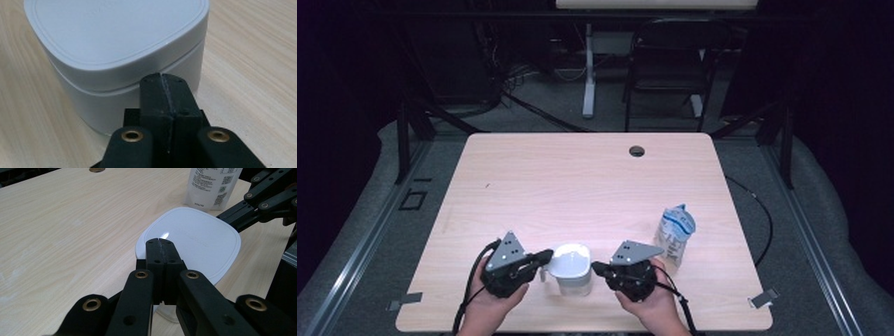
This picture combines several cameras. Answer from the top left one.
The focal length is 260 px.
Input: How far is pixel x=13, y=14 from where the picture was taken (m)?
Output: 0.305 m.
Input: In three-dimensional space, how far apart are the tub at x=118, y=25 and pixel x=13, y=14 (m)?
Output: 0.273 m.
Input: At what distance from the camera does the tub at x=118, y=25 appear (m)?
Output: 0.087 m.
Input: Pixel x=169, y=160: more than 0.04 m from the lens or not?
Output: Yes.
Input: Along the viewing direction, how far away is pixel x=216, y=162 (m)?
Output: 0.063 m.
